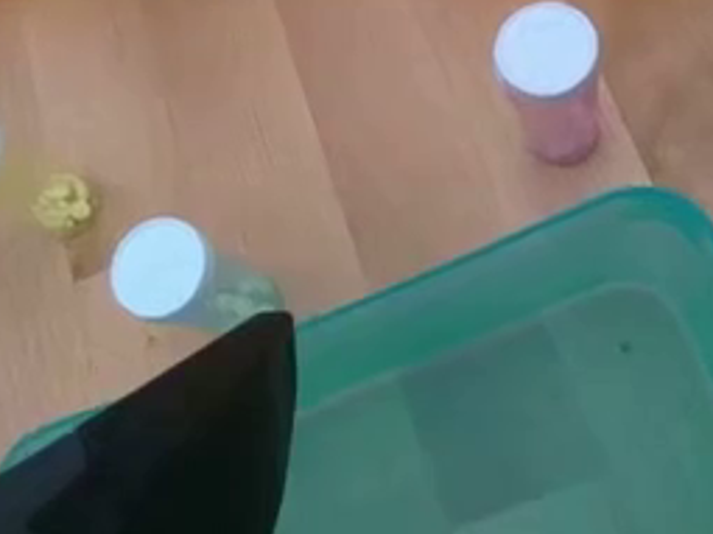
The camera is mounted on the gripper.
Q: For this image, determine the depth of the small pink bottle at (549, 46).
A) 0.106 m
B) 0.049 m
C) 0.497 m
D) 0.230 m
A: D
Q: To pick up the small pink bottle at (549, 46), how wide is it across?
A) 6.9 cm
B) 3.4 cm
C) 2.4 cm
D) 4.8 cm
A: C
